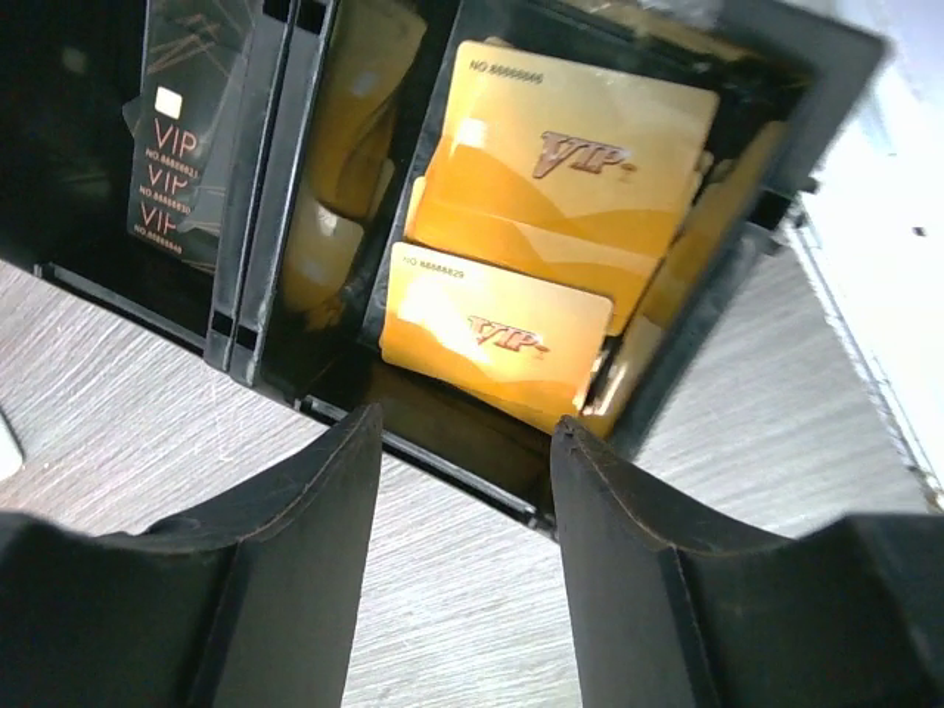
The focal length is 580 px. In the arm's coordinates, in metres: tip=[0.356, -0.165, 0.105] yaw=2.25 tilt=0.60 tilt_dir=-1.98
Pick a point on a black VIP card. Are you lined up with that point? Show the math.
Black VIP card: at (174, 148)
Spot straight below the gripper: (527, 334)
Offset right in the picture ≈ -0.146 m
Offset up in the picture ≈ 0.065 m
Picture right, in the arm's axes = (cos(yaw), sin(yaw)) = (cos(2.25), sin(2.25)) = (-0.628, 0.778)
Picture up, in the arm's axes = (-sin(yaw), cos(yaw)) = (-0.778, -0.628)
Move = offset right × picture right + offset up × picture up = -0.146 × (-0.628, 0.778) + 0.065 × (-0.778, -0.628) = (0.041, -0.154) m
New position = tip + move = (0.356, -0.165) + (0.041, -0.154) = (0.397, -0.319) m
Length of the move = √(0.041² + (-0.154)²) = 0.159 m
Lined up (within 0.02 m)? 0.159 ≥ 0.02, so no
